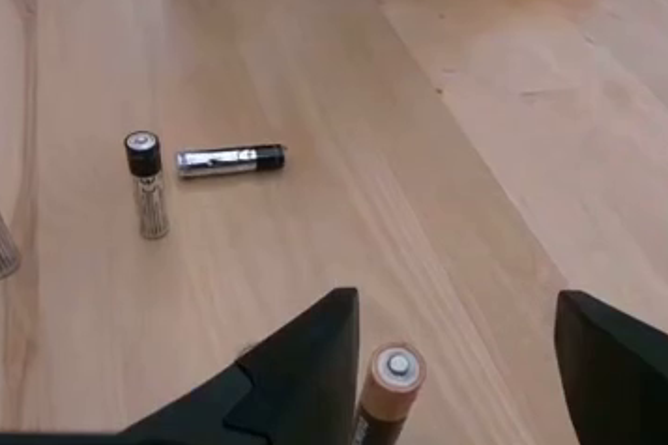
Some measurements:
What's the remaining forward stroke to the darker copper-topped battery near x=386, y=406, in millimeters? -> about 28 mm
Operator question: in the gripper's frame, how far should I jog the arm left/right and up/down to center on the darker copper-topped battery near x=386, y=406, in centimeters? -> left by 1.5 cm and down by 4.4 cm
